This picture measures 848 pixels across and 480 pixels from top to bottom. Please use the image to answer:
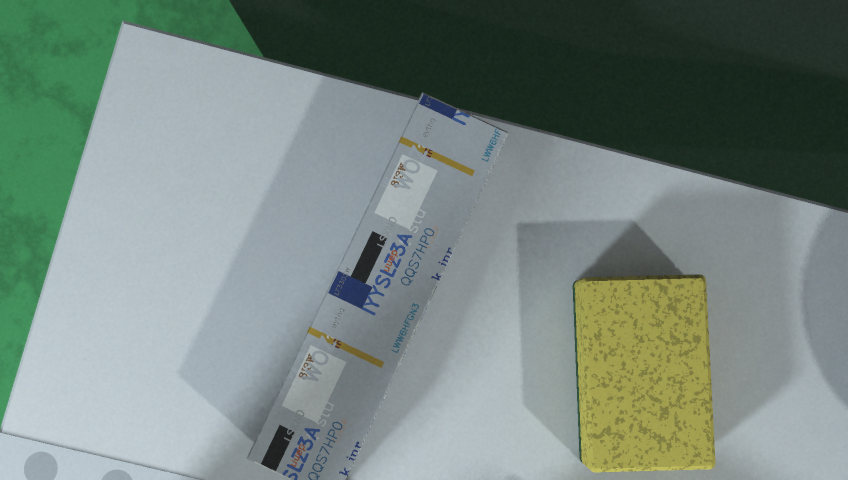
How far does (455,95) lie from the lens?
0.85 meters

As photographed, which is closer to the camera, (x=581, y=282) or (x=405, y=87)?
(x=581, y=282)

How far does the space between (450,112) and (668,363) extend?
15.9cm

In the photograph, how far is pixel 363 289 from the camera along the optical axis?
18.26 inches

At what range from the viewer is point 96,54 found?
1372 millimetres

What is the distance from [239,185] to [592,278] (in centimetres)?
18.6

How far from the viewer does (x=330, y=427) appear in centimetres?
45.8

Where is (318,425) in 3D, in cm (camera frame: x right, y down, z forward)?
(-4.9, 8.7, 45.8)

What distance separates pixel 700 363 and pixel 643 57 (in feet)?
0.75

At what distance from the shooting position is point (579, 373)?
0.49 m

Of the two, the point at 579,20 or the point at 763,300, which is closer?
the point at 763,300

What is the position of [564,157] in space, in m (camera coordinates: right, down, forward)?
(0.073, -0.043, 0.509)

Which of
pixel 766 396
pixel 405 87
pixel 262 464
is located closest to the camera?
pixel 262 464

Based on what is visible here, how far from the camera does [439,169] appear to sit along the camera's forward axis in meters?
0.47

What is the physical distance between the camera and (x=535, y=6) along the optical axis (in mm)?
577

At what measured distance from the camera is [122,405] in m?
0.50

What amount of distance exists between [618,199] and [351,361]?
0.16m
